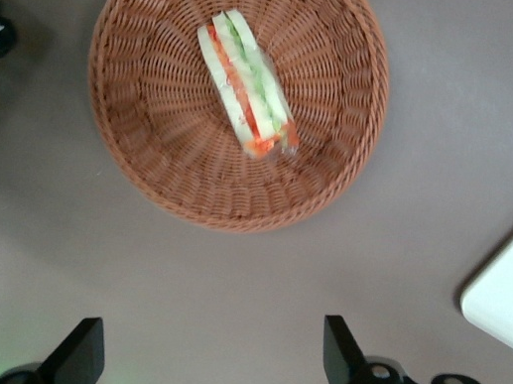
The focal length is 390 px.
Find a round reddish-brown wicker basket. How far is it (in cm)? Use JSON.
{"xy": [146, 136], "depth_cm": 41.9}
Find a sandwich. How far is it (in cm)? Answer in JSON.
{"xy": [245, 96], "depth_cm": 35.1}
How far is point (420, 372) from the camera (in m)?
0.533
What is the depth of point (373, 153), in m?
0.451
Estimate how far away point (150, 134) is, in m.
0.422
